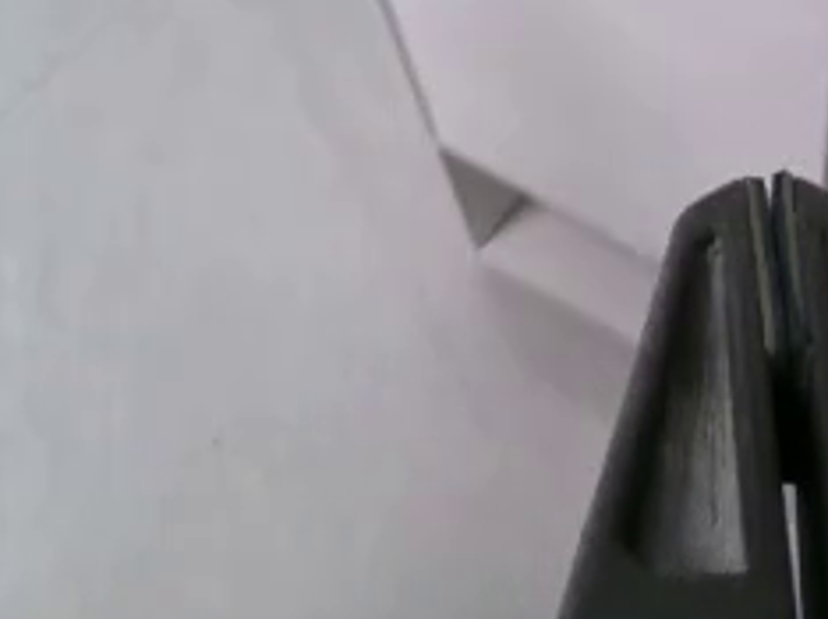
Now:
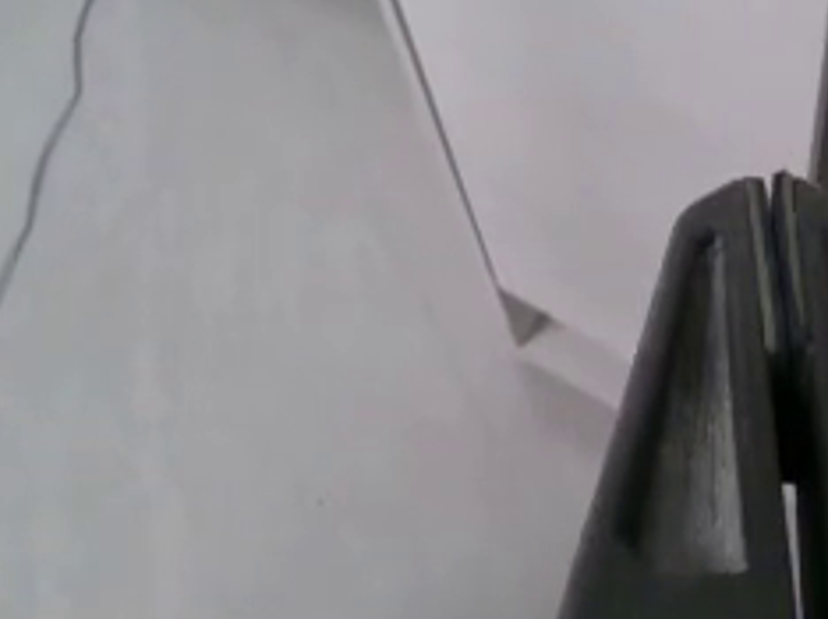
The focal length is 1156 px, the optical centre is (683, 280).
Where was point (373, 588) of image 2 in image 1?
[270, 550]
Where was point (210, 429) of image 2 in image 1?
[80, 352]
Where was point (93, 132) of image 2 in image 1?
out of view
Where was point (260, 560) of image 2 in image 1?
[128, 514]
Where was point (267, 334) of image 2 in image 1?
[161, 239]
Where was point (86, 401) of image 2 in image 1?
out of view
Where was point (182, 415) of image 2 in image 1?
[47, 335]
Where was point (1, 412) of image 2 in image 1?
out of view
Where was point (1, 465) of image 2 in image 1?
out of view
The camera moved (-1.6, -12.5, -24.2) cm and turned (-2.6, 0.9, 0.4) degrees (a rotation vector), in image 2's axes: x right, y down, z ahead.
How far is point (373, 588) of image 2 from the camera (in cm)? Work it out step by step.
Match in image 1: (270, 550)
Lens distortion: small
Without the rotation = (270, 550) rotated by (2.6, -0.9, -0.4) degrees = (255, 500)
Shift in x = 255 − 373 = -118 px
Pixels from centre = 255 − 683 = -428 px
Depth = (focal length × move right − pixels from centre × move ahead) ÷ shift = (1156 × (-1.6) − (-428) × (-24.2)) ÷ (-118) = (-1849.6 − 10357.6) ÷ (-118) = -12207.2 ÷ (-118) = 103.5 cm
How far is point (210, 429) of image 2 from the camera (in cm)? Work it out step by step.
Match in image 1: (80, 352)
Lens distortion: small
Without the rotation = (80, 352) rotated by (2.6, -0.9, -0.4) degrees = (58, 304)
Shift in x = 58 − 210 = -152 px
Pixels from centre = 58 − 683 = -625 px
Depth = (focal length × move right − pixels from centre × move ahead) ÷ shift = (1156 × (-1.6) − (-625) × (-24.2)) ÷ (-152) = (-1849.6 − 15125) ÷ (-152) = -16974.6 ÷ (-152) = 111.7 cm
